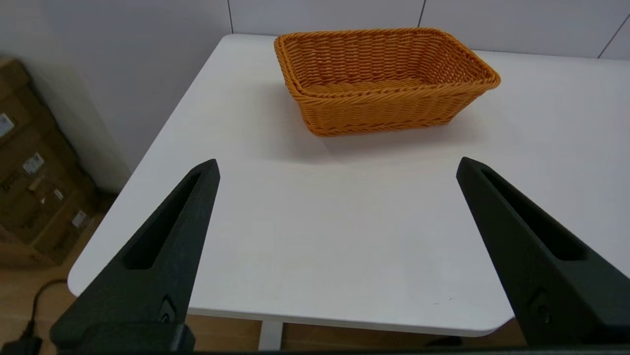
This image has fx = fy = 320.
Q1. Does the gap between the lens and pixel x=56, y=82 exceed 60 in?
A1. no

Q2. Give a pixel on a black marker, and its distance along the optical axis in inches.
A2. not in frame

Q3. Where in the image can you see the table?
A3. x=345, y=221

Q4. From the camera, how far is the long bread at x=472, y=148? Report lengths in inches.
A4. long bread not found

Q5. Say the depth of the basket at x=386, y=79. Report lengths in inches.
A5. 23.0

